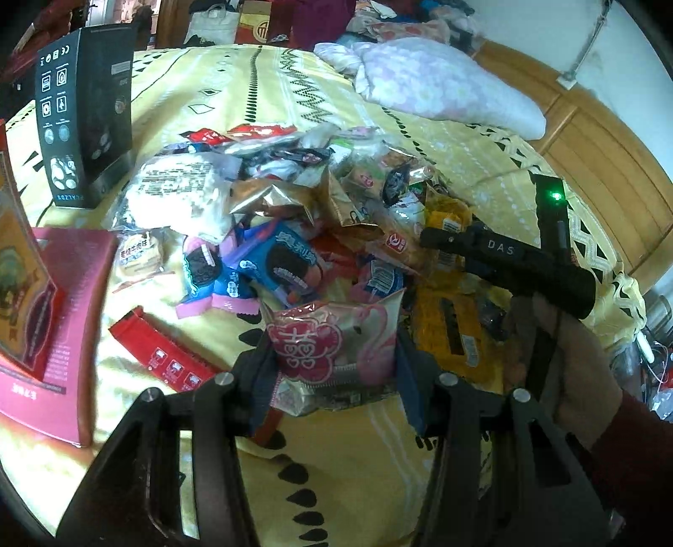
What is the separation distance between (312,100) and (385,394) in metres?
0.577

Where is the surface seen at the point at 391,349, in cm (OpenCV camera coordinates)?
(2.4, 3.4, 10.1)

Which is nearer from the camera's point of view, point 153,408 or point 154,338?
point 153,408

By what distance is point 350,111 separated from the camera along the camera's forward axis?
494 millimetres

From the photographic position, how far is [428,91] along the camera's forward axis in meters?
0.582

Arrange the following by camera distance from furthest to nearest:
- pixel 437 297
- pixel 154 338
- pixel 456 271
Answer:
pixel 456 271, pixel 437 297, pixel 154 338

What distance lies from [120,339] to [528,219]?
0.642 m

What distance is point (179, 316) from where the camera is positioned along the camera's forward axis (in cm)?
16.1

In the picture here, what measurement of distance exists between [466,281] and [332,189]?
0.606 feet

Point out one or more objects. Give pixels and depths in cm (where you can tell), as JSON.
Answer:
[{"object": "red stick pack", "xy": [164, 358], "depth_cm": 13.6}, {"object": "red box", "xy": [63, 320]}, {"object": "orange packet", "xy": [454, 333], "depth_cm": 20.0}, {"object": "black carton", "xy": [84, 114]}, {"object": "yellow bedspread", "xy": [349, 467], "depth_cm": 13.0}]

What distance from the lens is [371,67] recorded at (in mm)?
574

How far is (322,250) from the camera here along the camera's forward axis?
0.724ft

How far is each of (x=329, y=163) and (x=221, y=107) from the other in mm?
283

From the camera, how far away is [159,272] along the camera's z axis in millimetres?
168

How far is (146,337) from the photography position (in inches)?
5.50

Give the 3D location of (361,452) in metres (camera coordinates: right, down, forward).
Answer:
(0.019, 0.123, 0.139)

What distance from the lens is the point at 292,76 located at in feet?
1.902

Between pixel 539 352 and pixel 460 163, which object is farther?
pixel 460 163
